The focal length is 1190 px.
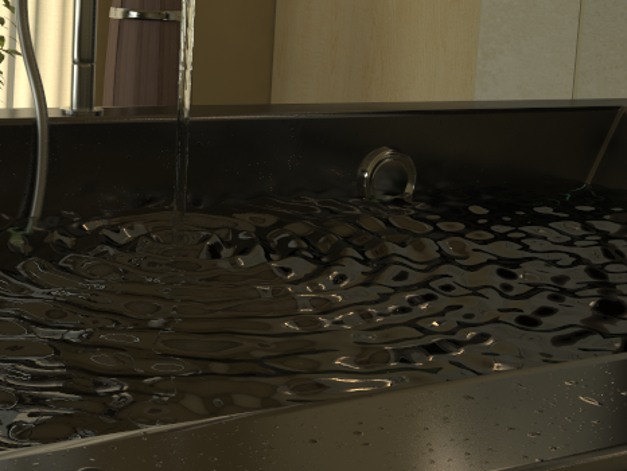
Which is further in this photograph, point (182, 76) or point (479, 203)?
point (479, 203)

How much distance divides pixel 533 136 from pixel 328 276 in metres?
0.69

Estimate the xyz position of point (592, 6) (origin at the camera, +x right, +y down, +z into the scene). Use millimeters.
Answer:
(567, -469, 2469)

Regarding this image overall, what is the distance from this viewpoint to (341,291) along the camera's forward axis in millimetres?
1118

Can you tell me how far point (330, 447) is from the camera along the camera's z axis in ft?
1.55

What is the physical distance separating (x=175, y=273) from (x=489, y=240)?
1.38ft

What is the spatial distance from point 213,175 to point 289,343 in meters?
0.55

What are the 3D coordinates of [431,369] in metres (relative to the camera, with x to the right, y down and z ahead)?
(0.09, 0.10, 0.95)

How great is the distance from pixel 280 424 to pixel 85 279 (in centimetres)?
65

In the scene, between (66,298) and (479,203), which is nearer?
(66,298)

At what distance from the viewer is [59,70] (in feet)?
11.9

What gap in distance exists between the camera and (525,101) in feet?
6.09

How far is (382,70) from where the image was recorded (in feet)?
11.8

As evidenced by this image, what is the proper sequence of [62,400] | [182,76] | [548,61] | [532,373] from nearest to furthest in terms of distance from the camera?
[532,373]
[62,400]
[182,76]
[548,61]

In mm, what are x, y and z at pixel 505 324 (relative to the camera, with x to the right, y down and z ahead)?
(163, 75, 1057)

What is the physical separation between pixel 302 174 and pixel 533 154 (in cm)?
41

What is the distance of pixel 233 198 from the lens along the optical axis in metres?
1.51

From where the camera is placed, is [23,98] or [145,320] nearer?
[145,320]

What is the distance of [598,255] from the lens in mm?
1363

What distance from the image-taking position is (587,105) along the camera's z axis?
6.06 ft

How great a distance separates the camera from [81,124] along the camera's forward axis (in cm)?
138

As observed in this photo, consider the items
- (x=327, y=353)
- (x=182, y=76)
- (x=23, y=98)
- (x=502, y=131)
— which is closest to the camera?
(x=327, y=353)

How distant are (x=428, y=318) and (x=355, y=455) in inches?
23.9
